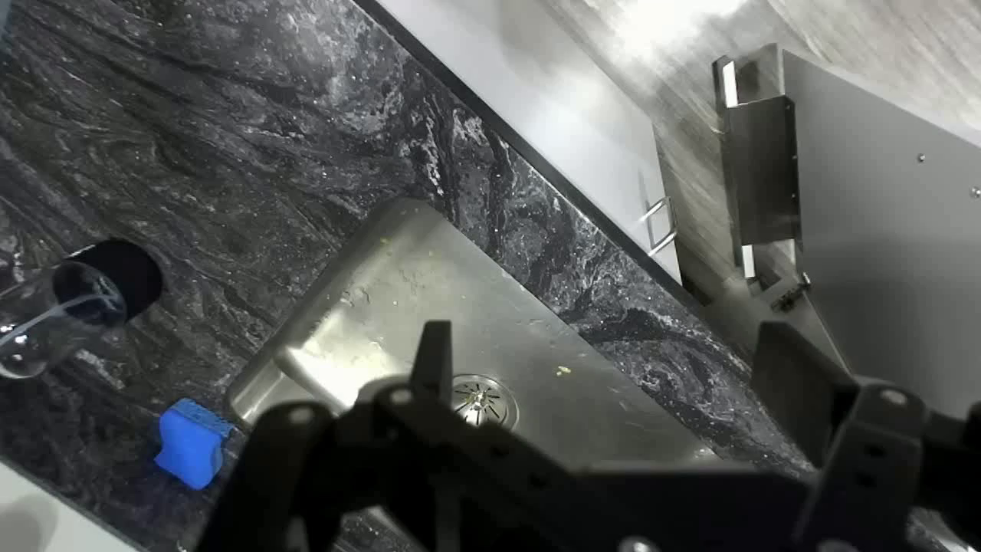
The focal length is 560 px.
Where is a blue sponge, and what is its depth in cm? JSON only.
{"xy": [192, 445], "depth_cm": 65.5}
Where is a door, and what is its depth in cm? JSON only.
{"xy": [897, 231], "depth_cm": 65.3}
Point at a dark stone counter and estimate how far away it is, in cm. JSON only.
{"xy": [306, 115], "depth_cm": 46.4}
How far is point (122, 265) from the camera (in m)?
0.539
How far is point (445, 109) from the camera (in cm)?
44.0
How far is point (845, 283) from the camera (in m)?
0.878
